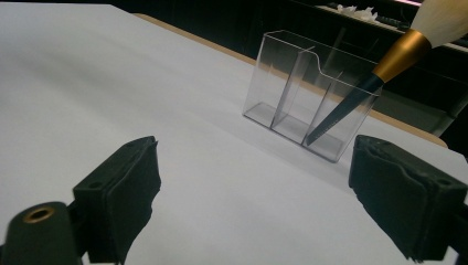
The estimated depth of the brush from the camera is 199 millimetres.
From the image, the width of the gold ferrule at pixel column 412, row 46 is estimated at 23 millimetres.
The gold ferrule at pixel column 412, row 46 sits 214 millimetres from the camera.
